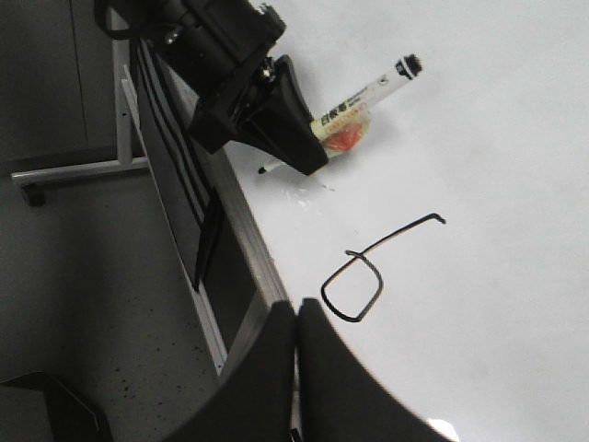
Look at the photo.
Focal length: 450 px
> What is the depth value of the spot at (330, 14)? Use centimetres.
About 41.0 cm
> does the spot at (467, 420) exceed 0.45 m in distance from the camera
Nope
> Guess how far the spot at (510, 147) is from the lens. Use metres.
About 0.314 m
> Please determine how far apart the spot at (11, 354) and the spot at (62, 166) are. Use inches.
About 21.1 in
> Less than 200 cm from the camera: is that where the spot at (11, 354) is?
Yep
